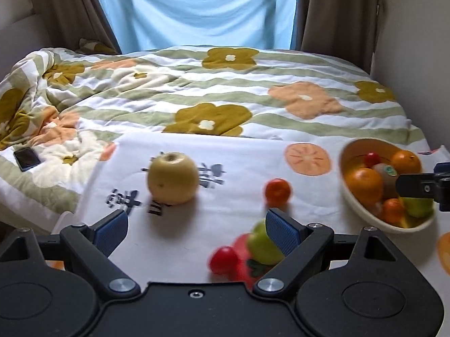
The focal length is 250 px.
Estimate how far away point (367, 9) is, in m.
1.042
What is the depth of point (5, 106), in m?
0.777
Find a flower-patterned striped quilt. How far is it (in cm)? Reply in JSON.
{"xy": [234, 90], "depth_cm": 94.3}
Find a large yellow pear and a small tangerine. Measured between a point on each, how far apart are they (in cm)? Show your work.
Large yellow pear: at (172, 178), depth ≈ 32.0 cm
Small tangerine: at (277, 191), depth ≈ 31.9 cm
Offset across the image ≈ 13.9 cm
Depth offset = 32.0 − 31.9 = 0.1 cm
Total distance = √(offset across the image² + depth offset²) = √(13.9² + 0.1²) = 13.9 cm
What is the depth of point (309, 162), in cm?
39.1
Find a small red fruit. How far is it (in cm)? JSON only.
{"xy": [224, 259], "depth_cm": 26.0}
